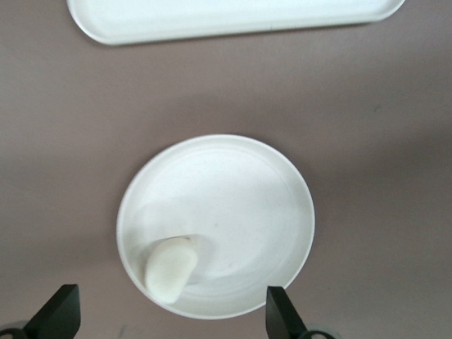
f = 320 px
Query: If the gripper were to line up with the small pale bun, would it shift left or right? Answer in JSON.
Result: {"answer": "left"}
Query: Find the depth of the small pale bun. Use centimeters. Answer in JSON.
Result: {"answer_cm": 30.5}
Query: How far from the tips of my gripper is the plate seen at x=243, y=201, in centimeters? Answer in JSON.
Result: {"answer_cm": 18.3}
